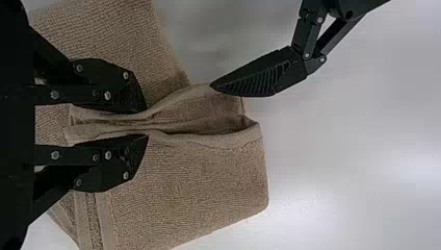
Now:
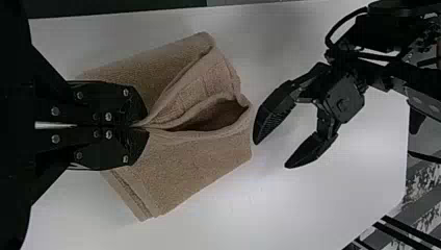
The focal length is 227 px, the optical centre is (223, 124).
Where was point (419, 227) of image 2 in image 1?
out of view
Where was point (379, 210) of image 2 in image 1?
out of view
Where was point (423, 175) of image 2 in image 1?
out of view
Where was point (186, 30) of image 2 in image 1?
out of view
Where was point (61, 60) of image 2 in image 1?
out of view
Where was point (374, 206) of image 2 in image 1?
out of view
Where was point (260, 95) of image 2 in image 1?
hidden
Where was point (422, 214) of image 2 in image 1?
out of view
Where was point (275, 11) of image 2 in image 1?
out of view
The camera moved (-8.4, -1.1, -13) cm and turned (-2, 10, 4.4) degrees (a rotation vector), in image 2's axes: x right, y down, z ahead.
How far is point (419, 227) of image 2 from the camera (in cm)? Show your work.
Match in image 1: out of view, so can't triangulate
Estimated depth ≈ 304.0 cm
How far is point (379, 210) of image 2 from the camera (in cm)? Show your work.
Match in image 1: out of view, so can't triangulate
Estimated depth ≈ 65.5 cm
